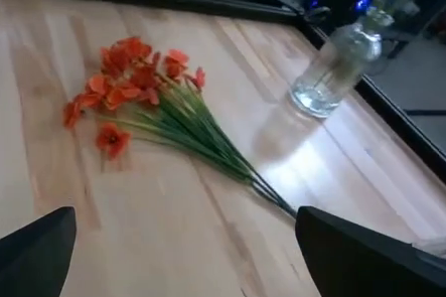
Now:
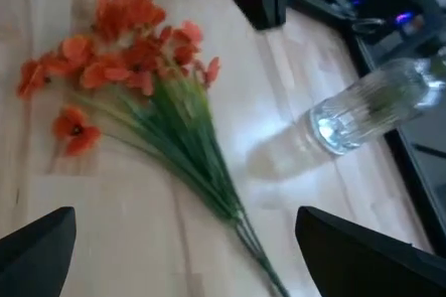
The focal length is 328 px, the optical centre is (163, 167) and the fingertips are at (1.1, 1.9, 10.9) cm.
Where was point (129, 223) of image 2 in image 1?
[169, 196]
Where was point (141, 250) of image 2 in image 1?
[183, 213]
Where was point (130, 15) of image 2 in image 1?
[128, 54]
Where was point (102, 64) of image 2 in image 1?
[119, 89]
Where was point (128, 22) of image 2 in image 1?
[128, 59]
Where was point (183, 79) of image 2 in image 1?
[178, 86]
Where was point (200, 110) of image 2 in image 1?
[197, 105]
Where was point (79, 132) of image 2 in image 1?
[115, 140]
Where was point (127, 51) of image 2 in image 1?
[132, 79]
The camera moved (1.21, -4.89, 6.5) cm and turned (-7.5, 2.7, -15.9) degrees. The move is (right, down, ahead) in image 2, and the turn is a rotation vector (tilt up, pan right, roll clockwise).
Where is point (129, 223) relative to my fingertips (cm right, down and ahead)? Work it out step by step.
Match in image 1: (169, 196)
Lens distortion: small
Without the rotation = (169, 196) rotated by (7.5, -2.7, 15.9) degrees = (151, 152)
Parallax in y = 152 − 223 = -71 px
Pixels from centre = 152 − 167 = -15 px
Depth = (focal length × move down − pixels from centre × move ahead) / parallax = (328 × (-4.89) − (-15) × 6.5) / (-71) = (-1603.92 − (-97.5)) / (-71) = -1506.42 / (-71) = 21.2 cm
Right of the camera = (x − centre x) × depth / focal length = (129 − 163) × 21.2 / 328 = -2.2 cm
Down from the camera = (y − centre y) × depth / focal length = (223 − 167) × 21.2 / 328 = 3.6 cm
Offset = (right, down, depth) − fingertips = (-2.2, 3.6, 21.2) − (1.1, 1.9, 10.9) = (-3.3, 1.7, 10.3) cm
Would closing now pinch that exact spot? no
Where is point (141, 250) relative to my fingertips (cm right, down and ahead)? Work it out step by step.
Match in image 1: (183, 213)
Lens distortion: small
Without the rotation = (183, 213) rotated by (7.5, -2.7, 15.9) degrees = (160, 172)
Parallax in y = 172 − 250 = -78 px
Pixels from centre = 172 − 167 = 5 px
Depth = (focal length × move down − pixels from centre × move ahead) / parallax = (328 × (-4.89) − 5 × 6.5) / (-78) = (-1603.92 − 32.5) / (-78) = -1636.42 / (-78) = 21.0 cm
Right of the camera = (x − centre x) × depth / focal length = (141 − 163) × 21.0 / 328 = -1.4 cm
Down from the camera = (y − centre y) × depth / focal length = (250 − 167) × 21.0 / 328 = 5.3 cm
Offset = (right, down, depth) − fingertips = (-1.4, 5.3, 21.0) − (1.1, 1.9, 10.9) = (-2.5, 3.4, 10.1) cm
Would closing now pinch that exact spot? no
